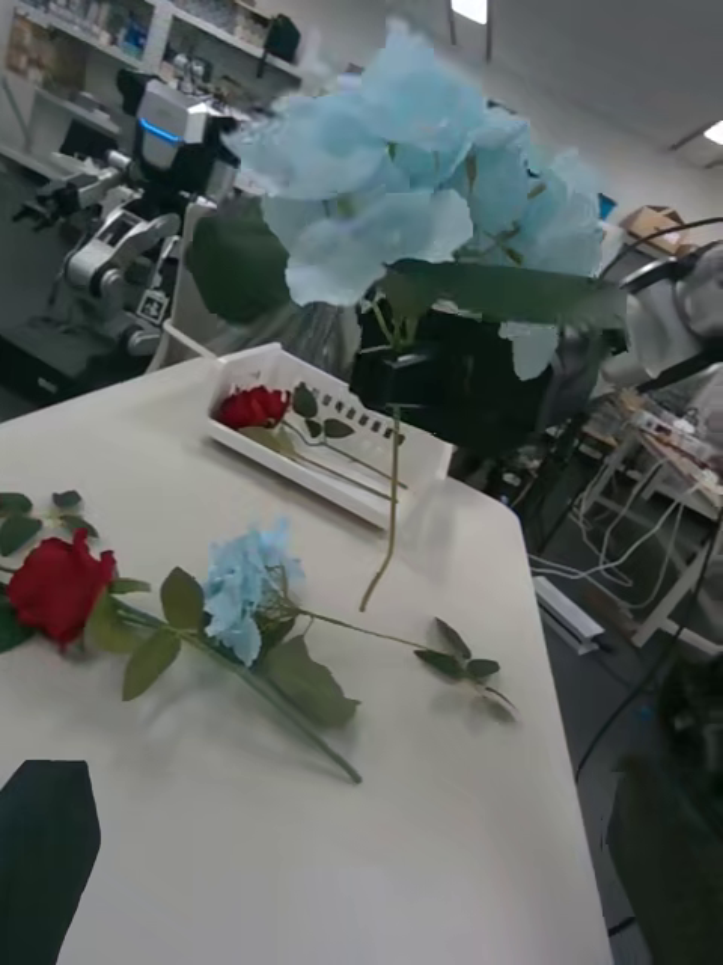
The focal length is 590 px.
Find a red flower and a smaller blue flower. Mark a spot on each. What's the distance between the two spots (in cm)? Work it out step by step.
Red flower: at (62, 582), depth ≈ 42.5 cm
Smaller blue flower: at (250, 579), depth ≈ 50.7 cm
Offset in the image plane ≈ 12.2 cm
Depth offset = 50.7 − 42.5 = 8.2 cm
Total distance = √(offset in the image plane² + depth offset²) = √(12.2² + 8.2²) = 14.7 cm
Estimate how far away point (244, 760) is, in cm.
43.9
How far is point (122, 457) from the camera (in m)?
0.732
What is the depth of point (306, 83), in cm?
502.4
